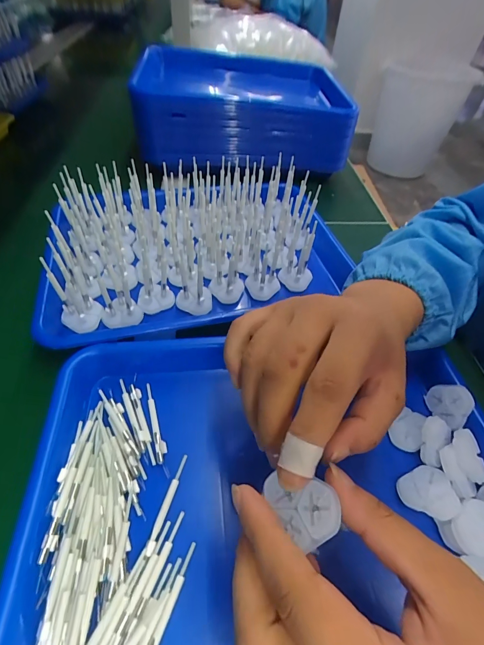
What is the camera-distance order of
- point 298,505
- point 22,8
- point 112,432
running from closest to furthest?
1. point 298,505
2. point 112,432
3. point 22,8

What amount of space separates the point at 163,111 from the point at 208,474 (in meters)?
0.468

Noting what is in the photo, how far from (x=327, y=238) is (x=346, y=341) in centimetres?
30.1

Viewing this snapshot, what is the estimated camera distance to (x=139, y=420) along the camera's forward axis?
264 millimetres

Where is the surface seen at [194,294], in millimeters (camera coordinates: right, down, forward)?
(-51, -30, 359)

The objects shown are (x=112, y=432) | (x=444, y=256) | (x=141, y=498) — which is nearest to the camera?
(x=141, y=498)

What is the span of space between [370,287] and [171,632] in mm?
263

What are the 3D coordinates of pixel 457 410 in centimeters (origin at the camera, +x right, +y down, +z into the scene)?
(17.3, 7.0, 26.9)

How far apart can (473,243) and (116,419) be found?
338 millimetres

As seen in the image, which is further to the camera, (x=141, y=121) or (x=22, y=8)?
(x=22, y=8)

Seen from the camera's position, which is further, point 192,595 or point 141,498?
point 141,498

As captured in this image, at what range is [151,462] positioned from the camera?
0.245 m

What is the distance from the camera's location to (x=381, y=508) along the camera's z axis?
0.151m

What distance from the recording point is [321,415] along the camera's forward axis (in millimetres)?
156

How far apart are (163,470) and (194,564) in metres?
0.062

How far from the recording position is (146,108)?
0.469 m

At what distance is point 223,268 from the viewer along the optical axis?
0.389 meters

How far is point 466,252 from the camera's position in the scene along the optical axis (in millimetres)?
291

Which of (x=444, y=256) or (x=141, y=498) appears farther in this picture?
(x=444, y=256)

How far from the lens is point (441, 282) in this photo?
265 mm

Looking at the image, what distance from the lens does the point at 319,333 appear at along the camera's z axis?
0.183m

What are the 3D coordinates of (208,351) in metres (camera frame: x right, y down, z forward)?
(-0.029, 0.025, 0.297)

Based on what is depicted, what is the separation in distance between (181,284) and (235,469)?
0.202m
